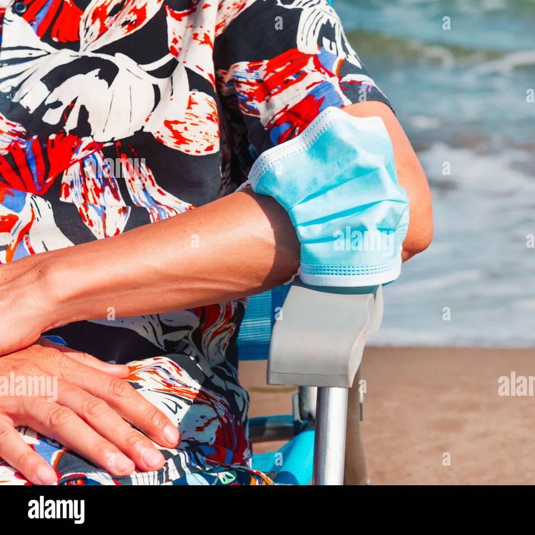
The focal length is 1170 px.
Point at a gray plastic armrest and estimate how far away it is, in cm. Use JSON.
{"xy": [322, 335], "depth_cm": 66.0}
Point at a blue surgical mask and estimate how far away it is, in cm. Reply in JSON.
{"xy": [339, 198], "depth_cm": 72.9}
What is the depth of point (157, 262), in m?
0.739
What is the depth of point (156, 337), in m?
0.813
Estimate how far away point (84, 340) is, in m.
0.800
